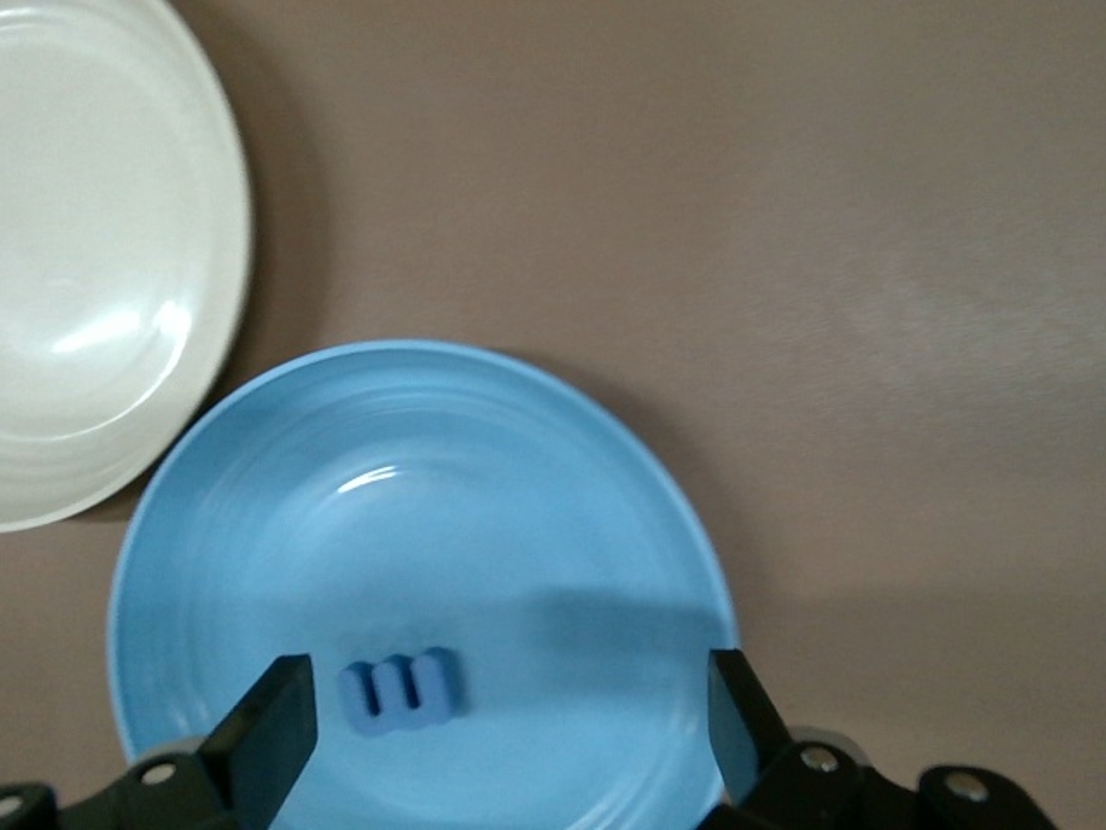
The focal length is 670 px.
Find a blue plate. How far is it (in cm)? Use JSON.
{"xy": [434, 502], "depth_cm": 21.9}
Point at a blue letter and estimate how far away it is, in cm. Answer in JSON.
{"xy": [401, 687], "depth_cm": 21.8}
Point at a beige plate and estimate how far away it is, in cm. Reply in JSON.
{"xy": [87, 260], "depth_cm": 23.6}
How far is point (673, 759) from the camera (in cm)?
20.3
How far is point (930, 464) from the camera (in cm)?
20.3
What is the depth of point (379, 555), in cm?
22.3
